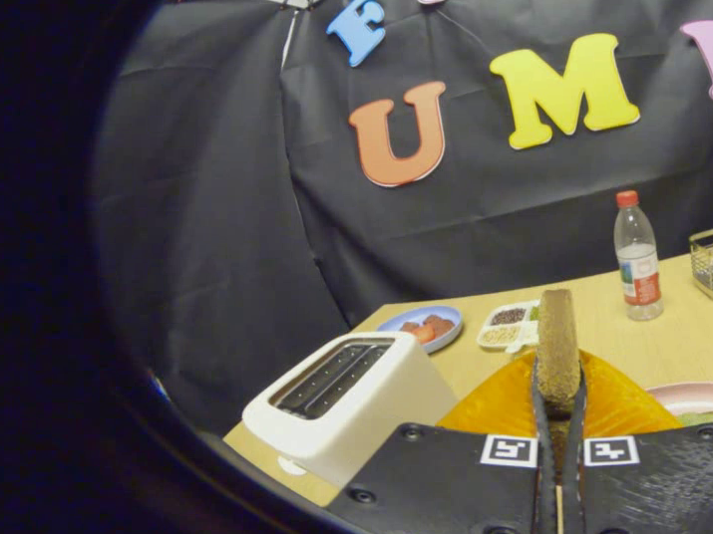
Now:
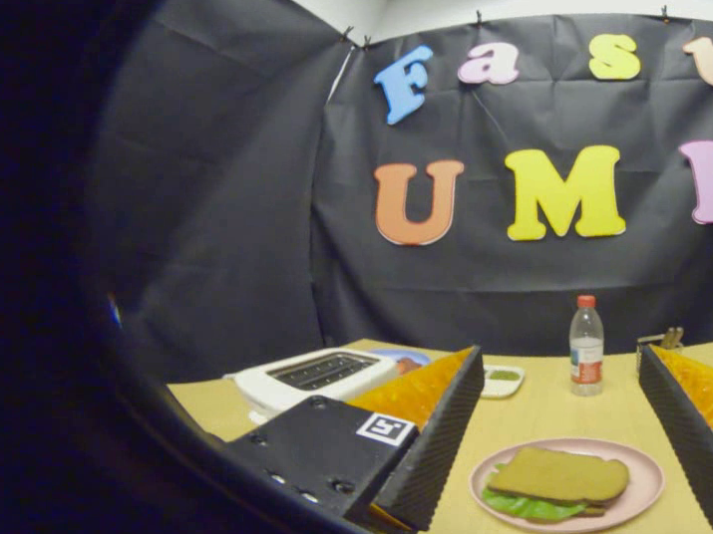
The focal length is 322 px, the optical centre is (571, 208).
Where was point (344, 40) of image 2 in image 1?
[285, 7]
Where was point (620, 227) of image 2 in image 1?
[634, 114]
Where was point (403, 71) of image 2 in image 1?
[356, 13]
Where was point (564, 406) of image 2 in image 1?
[630, 339]
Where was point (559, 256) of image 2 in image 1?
[573, 158]
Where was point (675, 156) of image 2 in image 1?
[678, 37]
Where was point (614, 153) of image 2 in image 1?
[611, 40]
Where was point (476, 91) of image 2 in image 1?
[441, 9]
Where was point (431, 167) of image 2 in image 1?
[408, 95]
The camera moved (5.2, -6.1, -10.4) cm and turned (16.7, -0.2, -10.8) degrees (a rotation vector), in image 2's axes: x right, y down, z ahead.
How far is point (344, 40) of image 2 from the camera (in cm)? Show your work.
Match in image 1: (285, 7)
Lens distortion: too large to triangulate
Depth by eye ~ 92.4 cm
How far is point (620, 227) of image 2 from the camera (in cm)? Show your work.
Match in image 1: (634, 114)
Lens distortion: too large to triangulate
Depth by eye ~ 96.6 cm
